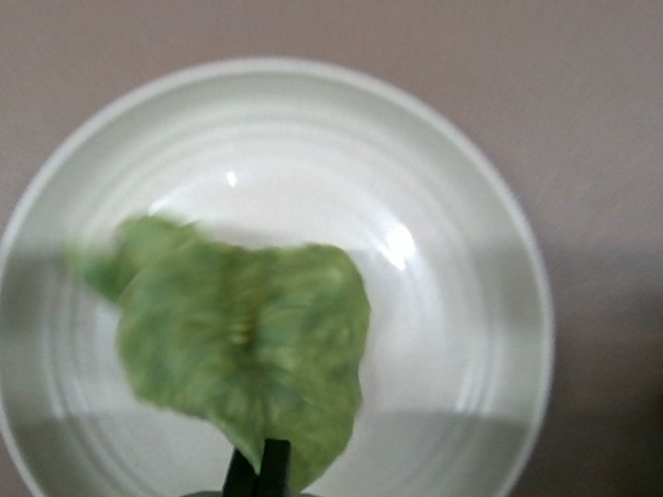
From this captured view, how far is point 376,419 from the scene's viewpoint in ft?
0.68

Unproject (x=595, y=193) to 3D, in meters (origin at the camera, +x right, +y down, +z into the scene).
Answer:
(0.102, -0.021, 0.218)

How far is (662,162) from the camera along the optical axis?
0.22 metres

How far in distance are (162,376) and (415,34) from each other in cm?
15.7

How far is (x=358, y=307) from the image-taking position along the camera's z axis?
189 millimetres

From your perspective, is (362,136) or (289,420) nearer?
(289,420)

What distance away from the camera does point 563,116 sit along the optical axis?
21.7 centimetres

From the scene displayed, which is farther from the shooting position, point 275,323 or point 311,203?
point 311,203

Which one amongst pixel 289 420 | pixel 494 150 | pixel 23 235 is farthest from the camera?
pixel 494 150

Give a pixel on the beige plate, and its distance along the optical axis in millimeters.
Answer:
[459, 222], 201 millimeters

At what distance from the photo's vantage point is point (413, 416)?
208 millimetres

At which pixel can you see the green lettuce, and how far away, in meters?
[243, 348], 0.164 meters

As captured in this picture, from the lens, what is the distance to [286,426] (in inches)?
6.20

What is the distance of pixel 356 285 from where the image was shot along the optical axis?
0.627 feet

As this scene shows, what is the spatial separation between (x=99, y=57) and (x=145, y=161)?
0.160ft

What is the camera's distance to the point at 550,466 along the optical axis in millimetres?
218

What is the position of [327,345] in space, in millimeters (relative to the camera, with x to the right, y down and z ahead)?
(-1, 32, 175)

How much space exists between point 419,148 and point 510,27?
0.211 feet

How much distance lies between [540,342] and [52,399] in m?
0.18
